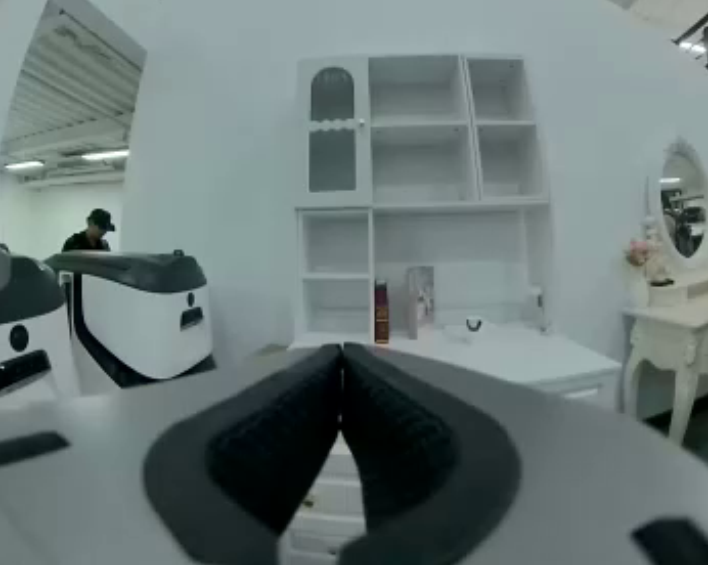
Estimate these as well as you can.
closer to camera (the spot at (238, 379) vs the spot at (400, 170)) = The spot at (238, 379).
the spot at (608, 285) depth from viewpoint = 1.33 metres.
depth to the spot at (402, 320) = 1.43 metres.
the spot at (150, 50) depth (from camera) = 1.42 metres.
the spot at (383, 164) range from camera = 1.35 metres.
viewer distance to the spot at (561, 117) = 1.24 metres.
